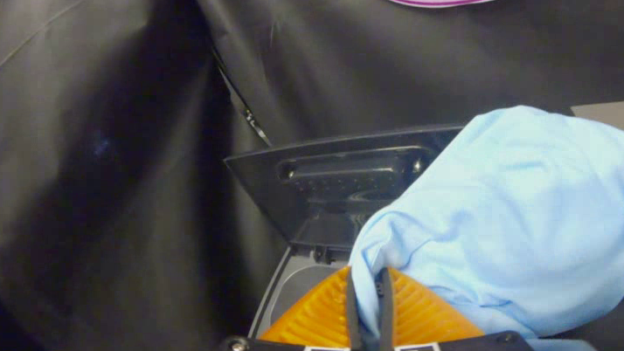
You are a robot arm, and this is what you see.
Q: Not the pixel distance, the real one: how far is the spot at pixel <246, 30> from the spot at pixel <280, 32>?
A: 6.0 centimeters
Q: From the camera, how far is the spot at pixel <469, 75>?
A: 34.1 centimeters
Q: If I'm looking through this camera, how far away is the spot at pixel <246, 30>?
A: 41.9 centimeters
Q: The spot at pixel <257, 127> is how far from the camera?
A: 55.2 centimeters
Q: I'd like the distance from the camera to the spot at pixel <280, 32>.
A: 41.4 centimeters
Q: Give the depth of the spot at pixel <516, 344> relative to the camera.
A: 5.6 centimeters
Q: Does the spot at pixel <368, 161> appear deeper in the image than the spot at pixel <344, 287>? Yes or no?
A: yes
